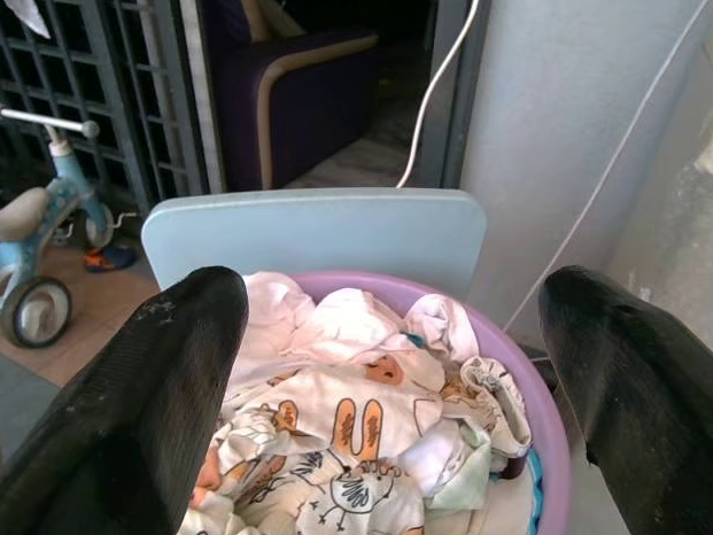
farther target (pixel x=402, y=335, pixel x=497, y=17): pixel x=497, y=17
3D distance between pixel x=157, y=371 and pixel x=281, y=464: 259 millimeters
est. distance pixel x=402, y=335 to pixel x=532, y=134: 627 millimeters
depth to pixel x=532, y=134: 889 millimeters
camera distance pixel x=45, y=29 minus pixel x=281, y=464: 904 millimeters
3D distance between pixel x=311, y=489 and pixel x=45, y=29: 1417 millimeters
depth at pixel x=157, y=371: 63 millimeters
